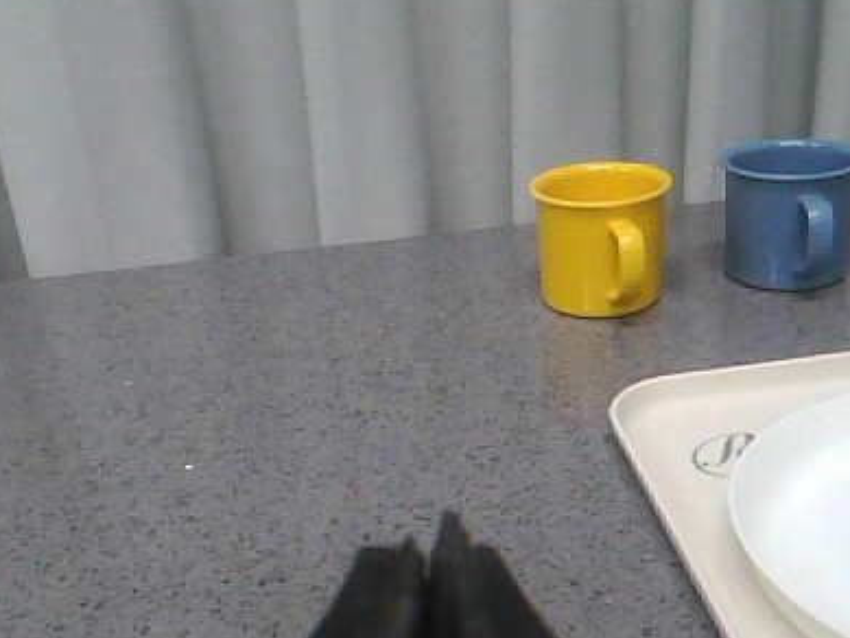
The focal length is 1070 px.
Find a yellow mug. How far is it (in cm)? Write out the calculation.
Location: (601, 210)
Endpoints: (540, 239), (665, 239)
Size in pixels = 665 - 540 = 125 px
Actual size ≈ 6.6 cm
Depth = focal length × actual size / size in pixels = 1070 × 6.6 / 125 = 56.5 cm
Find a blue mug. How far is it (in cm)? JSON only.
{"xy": [792, 188], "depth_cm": 56.4}
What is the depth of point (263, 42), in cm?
68.3
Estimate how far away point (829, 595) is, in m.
0.359
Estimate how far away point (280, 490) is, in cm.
45.3
